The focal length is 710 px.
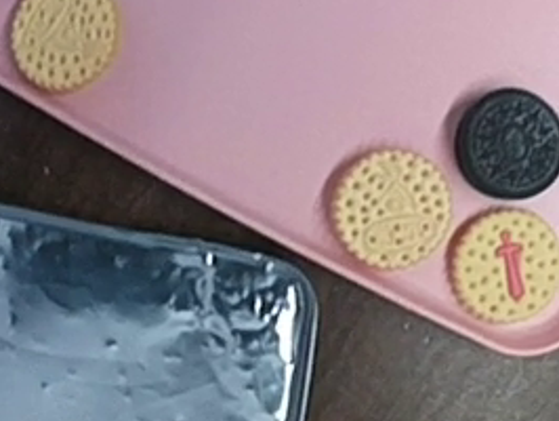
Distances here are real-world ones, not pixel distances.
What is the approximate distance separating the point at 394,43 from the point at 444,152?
5.0 cm

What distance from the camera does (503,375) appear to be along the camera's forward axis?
292 millimetres

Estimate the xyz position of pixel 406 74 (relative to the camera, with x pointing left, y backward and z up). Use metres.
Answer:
(-0.052, -0.283, 0.055)

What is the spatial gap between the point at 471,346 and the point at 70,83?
198 millimetres

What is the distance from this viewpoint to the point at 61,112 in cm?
27.4

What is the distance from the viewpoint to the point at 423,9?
281 millimetres

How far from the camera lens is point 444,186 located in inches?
10.83

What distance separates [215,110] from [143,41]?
42mm

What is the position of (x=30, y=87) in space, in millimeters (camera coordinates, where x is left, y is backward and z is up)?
(104, -279, 49)

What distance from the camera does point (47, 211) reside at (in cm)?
28.9

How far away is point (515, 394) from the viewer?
29.3cm

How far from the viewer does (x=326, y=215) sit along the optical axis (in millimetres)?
285

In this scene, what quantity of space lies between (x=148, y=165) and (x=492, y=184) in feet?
0.45

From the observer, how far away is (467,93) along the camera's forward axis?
0.28 m

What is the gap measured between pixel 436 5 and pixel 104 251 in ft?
0.56

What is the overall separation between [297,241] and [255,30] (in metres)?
0.09

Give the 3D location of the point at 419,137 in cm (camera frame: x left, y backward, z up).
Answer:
(-5.7, -28.4, 2.9)

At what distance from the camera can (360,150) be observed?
0.28 m
